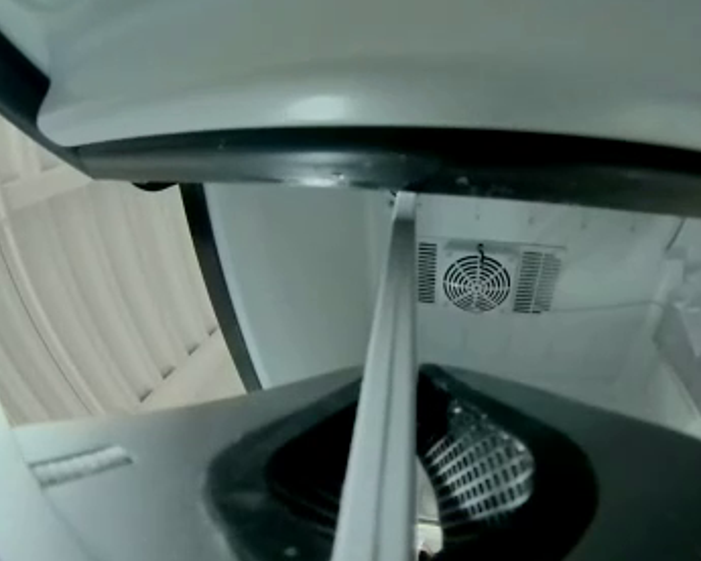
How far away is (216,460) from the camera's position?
60 millimetres

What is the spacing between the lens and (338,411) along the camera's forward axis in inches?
3.32

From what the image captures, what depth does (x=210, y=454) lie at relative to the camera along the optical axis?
0.062 m

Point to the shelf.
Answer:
(387, 411)

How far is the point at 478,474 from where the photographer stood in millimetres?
80

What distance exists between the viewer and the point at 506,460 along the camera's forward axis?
6.7 cm

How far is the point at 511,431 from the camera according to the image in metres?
0.066

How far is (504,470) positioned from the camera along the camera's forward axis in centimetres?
6.8
